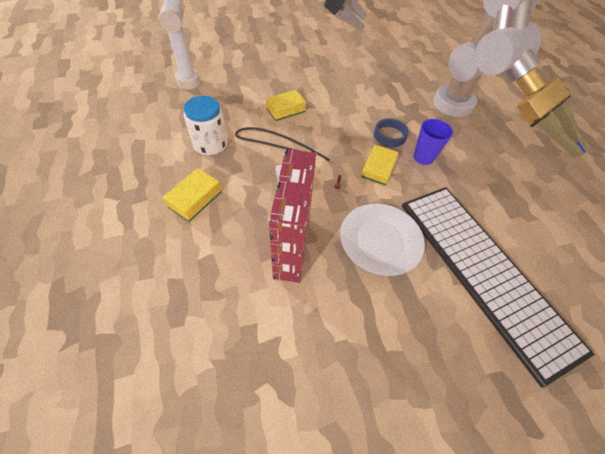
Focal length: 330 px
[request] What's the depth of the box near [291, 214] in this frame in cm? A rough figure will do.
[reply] 51
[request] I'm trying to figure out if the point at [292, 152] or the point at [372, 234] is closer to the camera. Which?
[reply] point at [292, 152]
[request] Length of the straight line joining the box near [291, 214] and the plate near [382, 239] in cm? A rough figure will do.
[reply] 30
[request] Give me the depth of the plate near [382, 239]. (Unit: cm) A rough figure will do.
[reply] 74
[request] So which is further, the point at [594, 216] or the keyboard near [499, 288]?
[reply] point at [594, 216]
